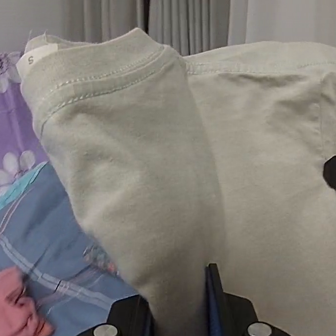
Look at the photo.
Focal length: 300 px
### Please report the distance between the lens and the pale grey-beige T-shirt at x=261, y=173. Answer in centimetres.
15.5 cm.

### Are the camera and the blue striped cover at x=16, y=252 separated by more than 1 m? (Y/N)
N.

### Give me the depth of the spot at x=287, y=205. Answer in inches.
5.9 in.

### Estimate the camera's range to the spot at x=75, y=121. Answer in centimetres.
10.0 cm.

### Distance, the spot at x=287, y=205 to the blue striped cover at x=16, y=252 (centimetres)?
65.2 cm.

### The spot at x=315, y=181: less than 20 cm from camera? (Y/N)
Y.

